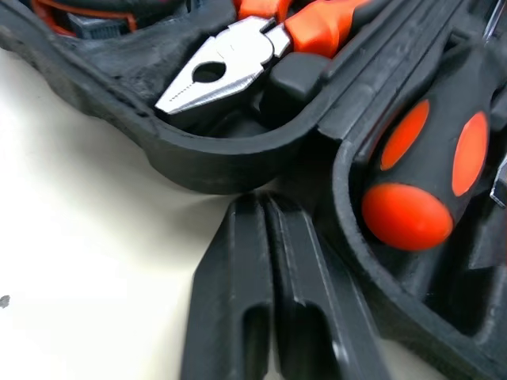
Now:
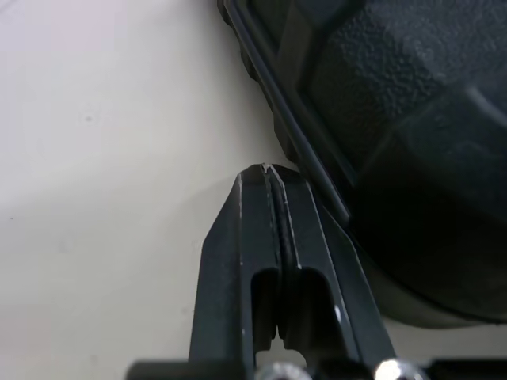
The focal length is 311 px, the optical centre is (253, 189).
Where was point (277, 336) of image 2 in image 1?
on the gripper
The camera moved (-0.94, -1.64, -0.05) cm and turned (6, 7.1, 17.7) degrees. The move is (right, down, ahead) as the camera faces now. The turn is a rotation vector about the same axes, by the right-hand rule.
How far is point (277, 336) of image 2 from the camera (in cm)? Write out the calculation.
Same point in image 1: it moves with the camera, so can't triangulate
Depth by eye ≈ 7.7 cm
